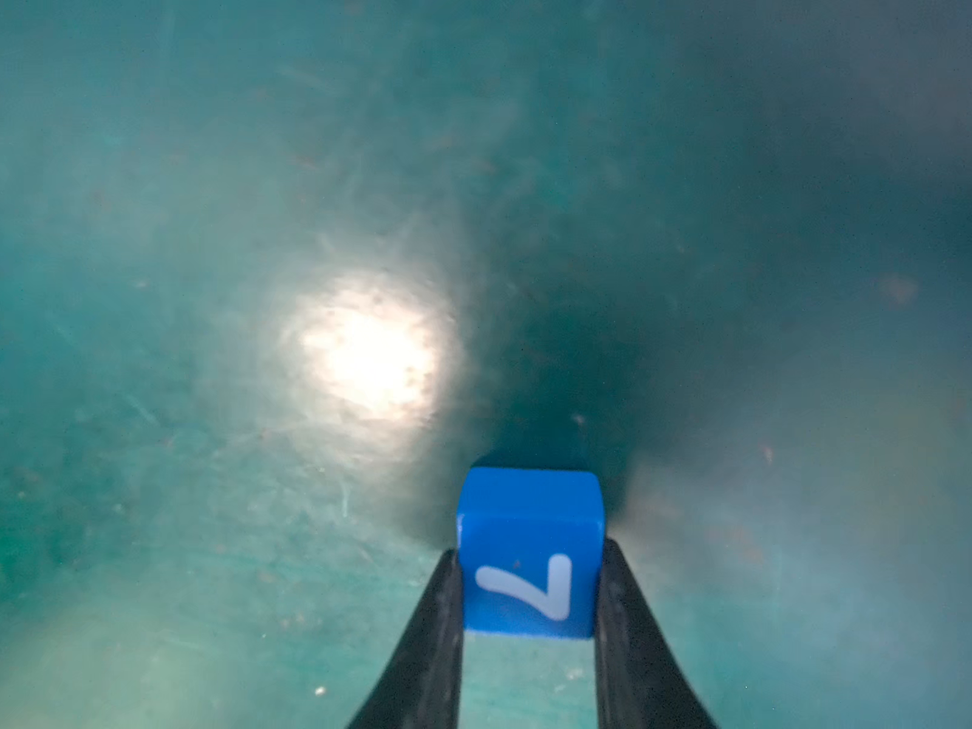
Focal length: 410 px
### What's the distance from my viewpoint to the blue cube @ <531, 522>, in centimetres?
8

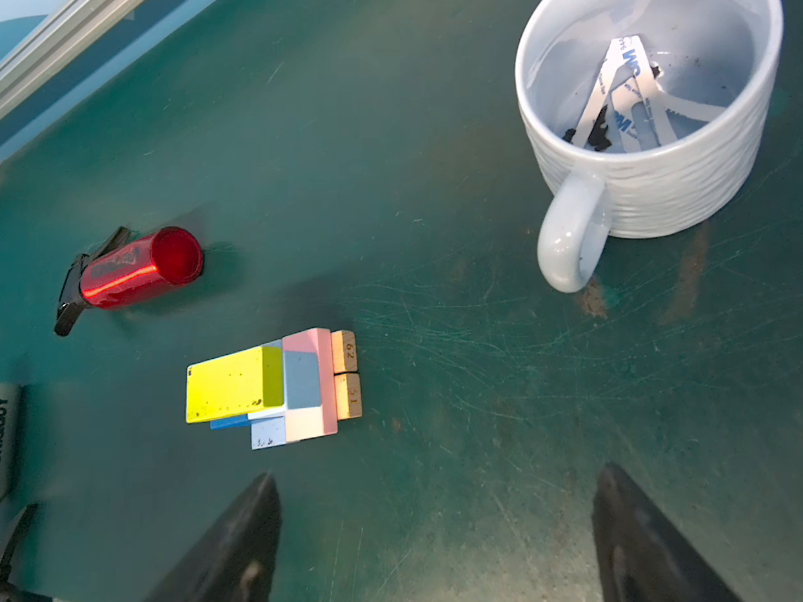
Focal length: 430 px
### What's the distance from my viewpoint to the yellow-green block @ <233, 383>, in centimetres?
23

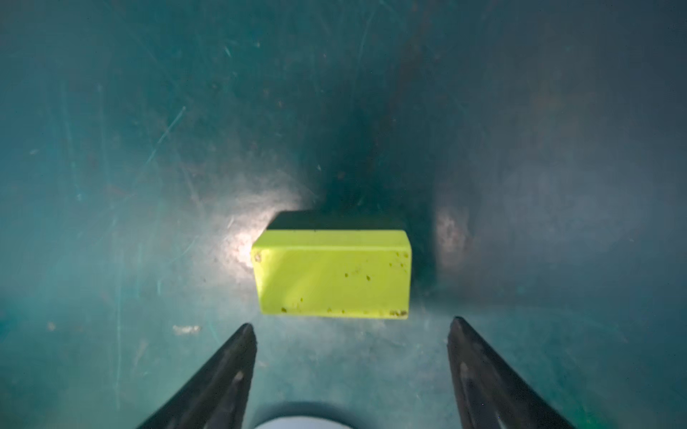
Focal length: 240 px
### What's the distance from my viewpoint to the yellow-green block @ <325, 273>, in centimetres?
9

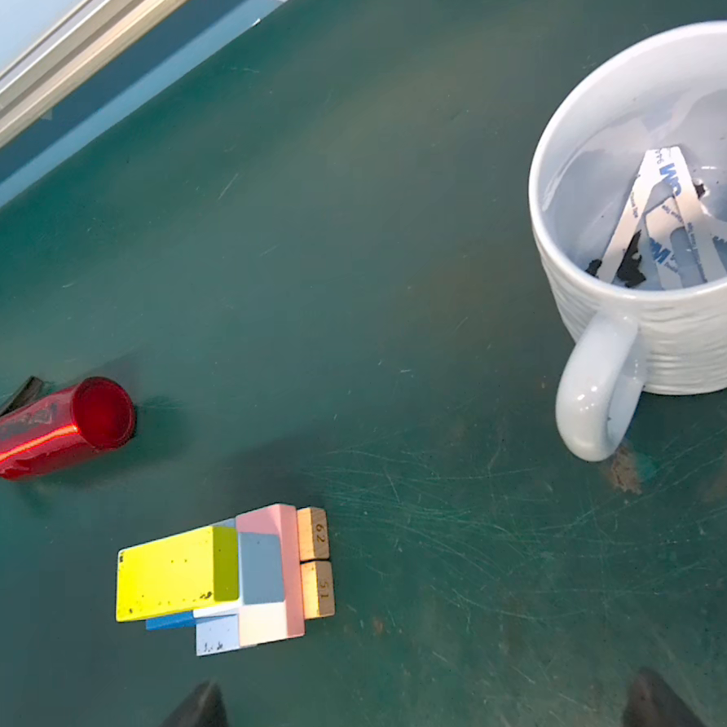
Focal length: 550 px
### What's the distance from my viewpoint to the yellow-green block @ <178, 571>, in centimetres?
24

